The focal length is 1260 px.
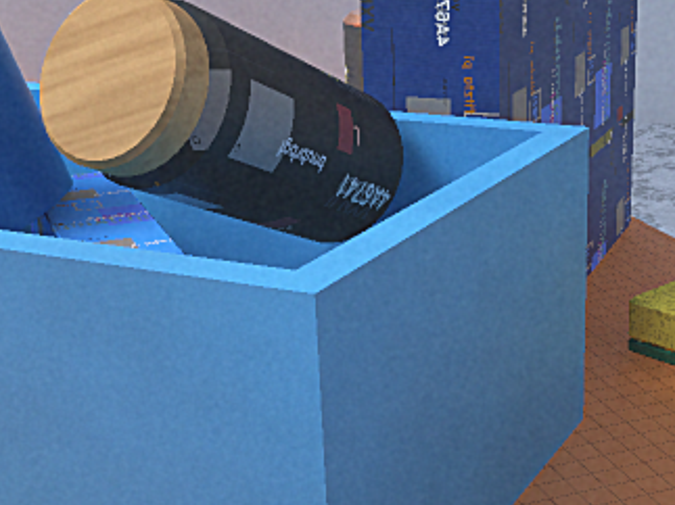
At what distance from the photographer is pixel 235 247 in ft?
1.787

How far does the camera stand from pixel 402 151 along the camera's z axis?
1.557ft

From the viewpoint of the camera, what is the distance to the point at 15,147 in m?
0.460

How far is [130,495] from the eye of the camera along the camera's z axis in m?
0.349

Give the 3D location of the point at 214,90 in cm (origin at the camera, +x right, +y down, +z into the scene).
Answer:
(-3.6, -4.8, 38.4)

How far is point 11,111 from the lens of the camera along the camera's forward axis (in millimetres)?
460

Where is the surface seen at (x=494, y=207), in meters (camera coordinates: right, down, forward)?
(0.049, -0.014, 0.391)

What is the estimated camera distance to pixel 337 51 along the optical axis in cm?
109.5

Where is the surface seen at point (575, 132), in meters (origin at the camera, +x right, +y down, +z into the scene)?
(0.087, -0.044, 0.456)

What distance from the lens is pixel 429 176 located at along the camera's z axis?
0.488 meters

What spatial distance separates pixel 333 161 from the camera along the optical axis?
0.436 metres

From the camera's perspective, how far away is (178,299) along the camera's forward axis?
32.0 centimetres
